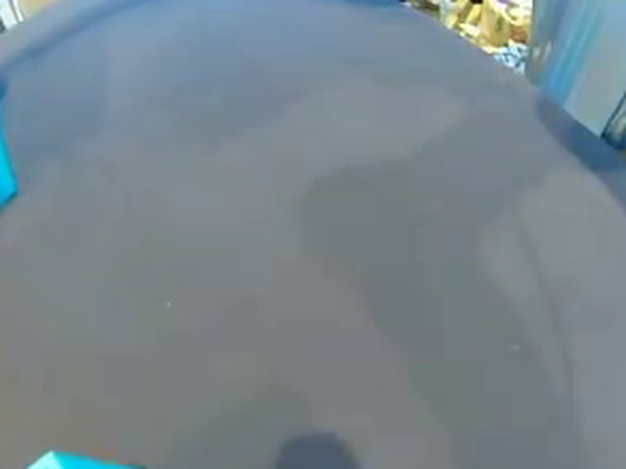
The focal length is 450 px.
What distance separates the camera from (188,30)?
2.192 ft

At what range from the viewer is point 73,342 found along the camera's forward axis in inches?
15.27

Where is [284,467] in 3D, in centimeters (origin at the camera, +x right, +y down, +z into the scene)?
(-2.4, 18.1, 31.8)

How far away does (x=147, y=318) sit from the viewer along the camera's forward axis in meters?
0.396

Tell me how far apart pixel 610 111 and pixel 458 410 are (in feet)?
2.599

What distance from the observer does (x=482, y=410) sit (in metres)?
0.334

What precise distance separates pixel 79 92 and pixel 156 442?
53.5 cm

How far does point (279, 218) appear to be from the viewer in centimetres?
44.7

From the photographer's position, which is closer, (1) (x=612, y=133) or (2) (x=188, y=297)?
(2) (x=188, y=297)

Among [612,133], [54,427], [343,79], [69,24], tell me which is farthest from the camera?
[612,133]

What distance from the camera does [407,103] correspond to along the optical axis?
53.4 cm

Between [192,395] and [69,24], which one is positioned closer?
[192,395]

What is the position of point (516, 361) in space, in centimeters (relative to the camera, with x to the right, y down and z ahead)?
(17.9, 10.5, 35.5)

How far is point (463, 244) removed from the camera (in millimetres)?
422

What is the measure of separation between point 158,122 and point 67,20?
52.1 cm

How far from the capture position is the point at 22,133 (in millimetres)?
577

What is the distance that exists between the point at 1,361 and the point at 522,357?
1.709ft

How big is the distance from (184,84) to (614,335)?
0.598m

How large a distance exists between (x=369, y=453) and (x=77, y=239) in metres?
0.375

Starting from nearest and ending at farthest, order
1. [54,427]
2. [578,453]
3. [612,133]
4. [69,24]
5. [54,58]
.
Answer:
[578,453]
[54,427]
[54,58]
[69,24]
[612,133]

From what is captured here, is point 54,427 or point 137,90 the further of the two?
point 137,90

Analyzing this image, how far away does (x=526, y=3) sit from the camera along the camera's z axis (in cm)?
172.8

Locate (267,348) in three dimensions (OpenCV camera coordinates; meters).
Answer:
(-0.040, 0.096, 0.374)
